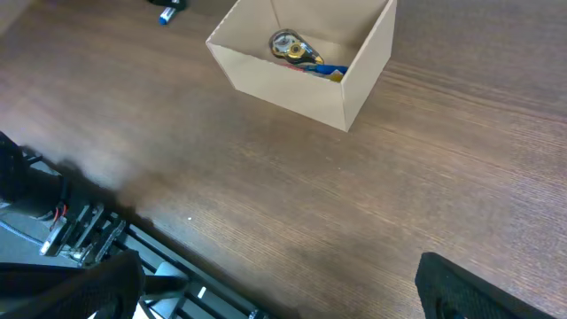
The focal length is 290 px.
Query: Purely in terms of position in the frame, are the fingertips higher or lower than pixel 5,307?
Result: higher
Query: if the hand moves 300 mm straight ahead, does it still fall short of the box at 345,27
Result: yes
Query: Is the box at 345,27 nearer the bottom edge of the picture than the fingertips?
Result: no
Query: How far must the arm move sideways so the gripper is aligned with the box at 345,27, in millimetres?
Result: 88 mm to the right
